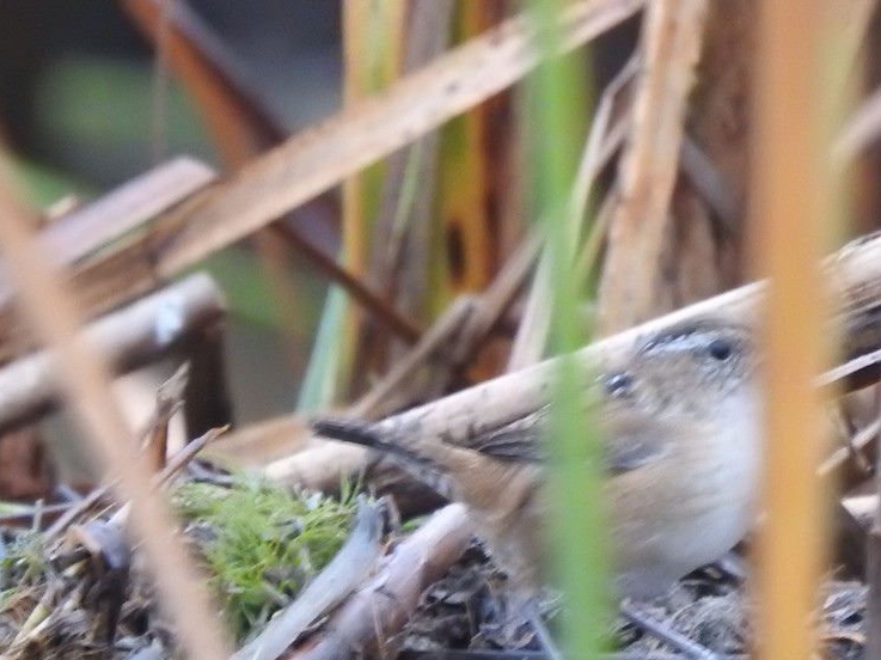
The small brown bird and the brown stick at column 36, row 371: which one is nearer to the camera? -> small brown bird
How far back from the lens is the spot at column 490, row 551? (Unit: cm) -> 62.5
Which one is more distant from the lens: the spot at column 686, row 244 or the spot at column 500, row 413? -> spot at column 686, row 244
How far does the camera sit from the spot at column 733, row 153? (Unit: cm) -> 78.0
Now find how far the brown stick at column 36, row 371 is from the small brown bird at column 644, row 464. (Unit: cm) -> 21.4
What is the true 3D distance from the spot at column 733, row 153 to the spot at column 490, row 551? (Unit: cm) -> 20.7
